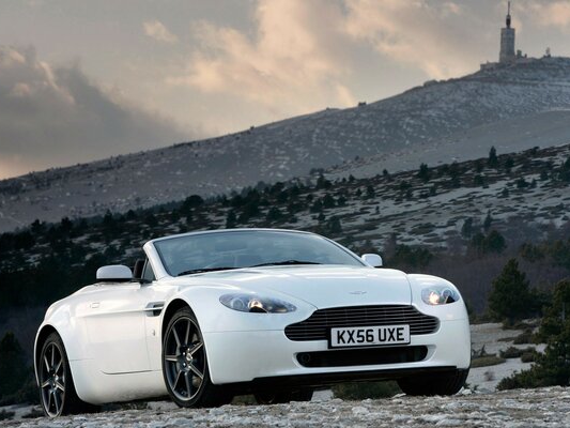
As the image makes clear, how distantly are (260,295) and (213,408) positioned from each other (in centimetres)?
83

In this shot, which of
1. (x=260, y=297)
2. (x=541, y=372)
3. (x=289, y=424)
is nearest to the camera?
(x=289, y=424)

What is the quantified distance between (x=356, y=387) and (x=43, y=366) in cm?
2847

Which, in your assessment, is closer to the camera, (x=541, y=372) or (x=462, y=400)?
(x=462, y=400)

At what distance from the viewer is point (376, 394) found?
4037cm

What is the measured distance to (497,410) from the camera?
820 cm

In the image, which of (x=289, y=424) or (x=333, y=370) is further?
(x=333, y=370)

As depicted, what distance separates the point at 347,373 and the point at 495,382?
124ft

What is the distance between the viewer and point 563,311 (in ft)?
138

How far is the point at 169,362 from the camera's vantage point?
9.77m

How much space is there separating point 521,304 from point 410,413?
54.4 meters

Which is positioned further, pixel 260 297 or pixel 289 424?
pixel 260 297

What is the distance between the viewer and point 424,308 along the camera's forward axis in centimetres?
959

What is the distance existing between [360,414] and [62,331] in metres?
3.81

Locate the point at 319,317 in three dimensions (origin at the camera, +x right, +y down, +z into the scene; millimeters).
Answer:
(237, 714, 9250)

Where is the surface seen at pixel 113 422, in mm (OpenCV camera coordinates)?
(-1073, 1304, 8385)

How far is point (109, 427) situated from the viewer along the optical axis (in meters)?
8.03

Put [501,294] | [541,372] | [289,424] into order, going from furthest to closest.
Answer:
[501,294] → [541,372] → [289,424]

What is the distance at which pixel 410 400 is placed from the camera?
365 inches

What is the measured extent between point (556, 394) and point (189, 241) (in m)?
3.19

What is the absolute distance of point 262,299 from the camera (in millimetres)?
9219

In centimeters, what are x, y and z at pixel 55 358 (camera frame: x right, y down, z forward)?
(-196, 123, 1139)

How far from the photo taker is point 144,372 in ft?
33.1
